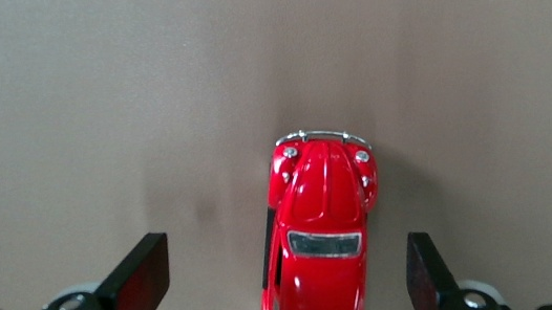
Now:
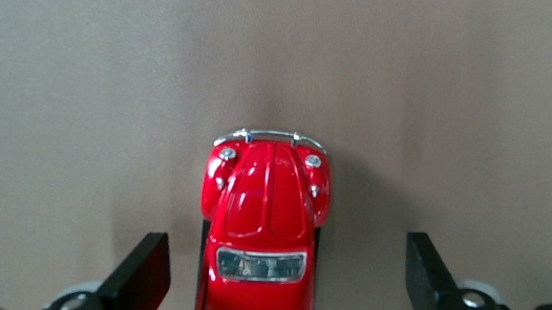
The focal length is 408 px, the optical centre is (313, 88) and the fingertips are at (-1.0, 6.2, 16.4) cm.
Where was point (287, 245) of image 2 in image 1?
[345, 227]
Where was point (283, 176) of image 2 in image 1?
[338, 169]
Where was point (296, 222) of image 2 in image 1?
[351, 208]
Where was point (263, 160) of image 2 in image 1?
[321, 157]
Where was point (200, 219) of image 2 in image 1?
[266, 207]
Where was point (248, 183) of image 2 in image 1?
[309, 177]
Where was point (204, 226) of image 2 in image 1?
[269, 213]
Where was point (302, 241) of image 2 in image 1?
[357, 223]
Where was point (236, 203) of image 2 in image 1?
[300, 193]
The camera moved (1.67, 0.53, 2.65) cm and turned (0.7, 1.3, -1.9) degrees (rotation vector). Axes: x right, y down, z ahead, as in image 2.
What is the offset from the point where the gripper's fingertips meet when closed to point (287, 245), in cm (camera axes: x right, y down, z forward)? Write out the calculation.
Match in image 1: (345, 227)
Lens distortion: small
With the camera's turn undone = (345, 227) rotated by (-0.7, -1.3, 1.9) degrees = (331, 233)
Parallax in x = 331 - 287 = 44 px
Pixels from centre = 331 - 313 = 18 px
Depth = (focal length * move right - pixels from centre * move ahead) / parallax = (408 * 1.67 - 18 * 2.65) / 44 = (681.36 - 47.7) / 44 = 633.66 / 44 = 14.4 cm
Right of the camera = (x - centre x) * depth / focal length = (287 - 313) * 14.4 / 408 = -0.9 cm
Down from the camera = (y - centre y) * depth / focal length = (245 - 88) * 14.4 / 408 = 5.5 cm
Offset = (right, down, depth) - fingertips = (-0.9, 5.5, 14.4) - (-1.0, 6.2, 16.4) = (0.1, -0.7, -2.0) cm
If I closed now, would that point be between the fingertips? yes
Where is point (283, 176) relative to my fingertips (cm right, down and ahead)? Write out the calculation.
Match in image 1: (338, 169)
Lens distortion: small
With the camera's turn undone = (338, 169) rotated by (-0.7, -1.3, 1.9) degrees = (326, 175)
Parallax in x = 326 - 283 = 43 px
Pixels from centre = 326 - 313 = 13 px
Depth = (focal length * move right - pixels from centre * move ahead) / parallax = (408 * 1.67 - 13 * 2.65) / 43 = (681.36 - 34.45) / 43 = 646.91 / 43 = 15.0 cm
Right of the camera = (x - centre x) * depth / focal length = (283 - 313) * 15.0 / 408 = -1.1 cm
Down from the camera = (y - centre y) * depth / focal length = (176 - 88) * 15.0 / 408 = 3.2 cm
Offset = (right, down, depth) - fingertips = (-1.1, 3.2, 15.0) - (-1.0, 6.2, 16.4) = (-0.1, -3.0, -1.4) cm
If I closed now, would that point be between the fingertips? no
